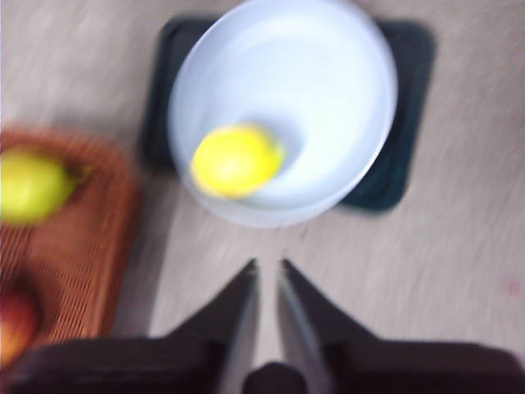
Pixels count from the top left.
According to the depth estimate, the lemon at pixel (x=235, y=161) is 289 millimeters from the camera.
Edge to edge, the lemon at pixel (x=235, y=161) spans 74 millimeters.
